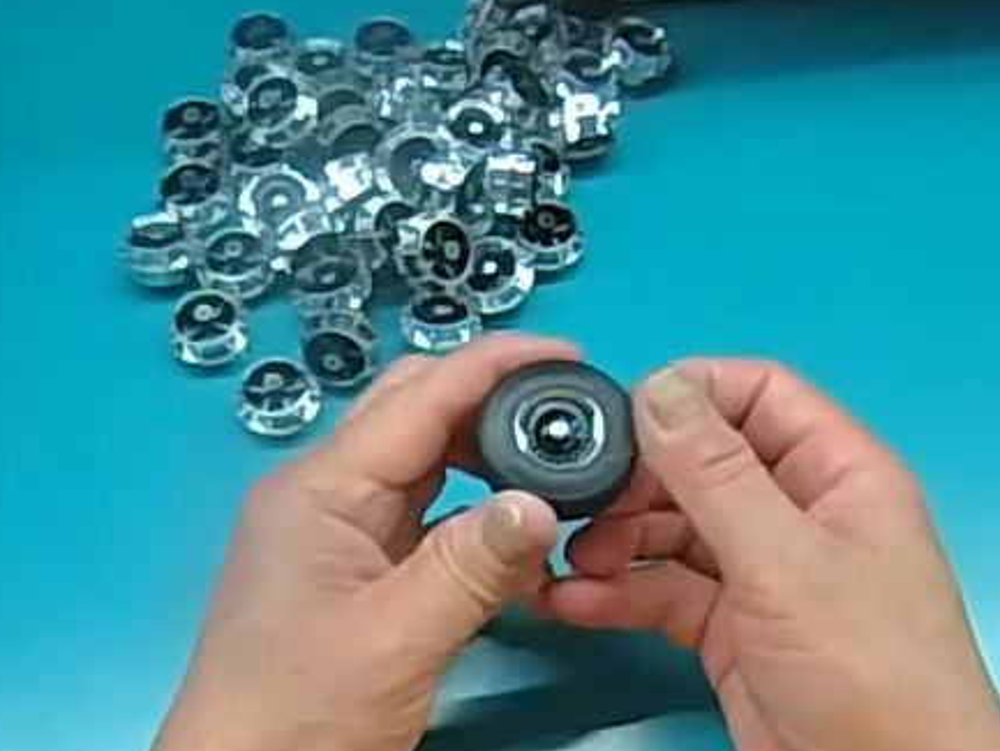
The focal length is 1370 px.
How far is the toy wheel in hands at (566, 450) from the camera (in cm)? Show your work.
Endpoints: (475, 440), (636, 441)
Actual size ≈ 3.9 cm
Size in the image = √((636 - 475)² + (441 - 440)²) = 161 px
Distance = focal length × actual size / size in the image = 1370 × 3.9 / 161 = 33.2 cm
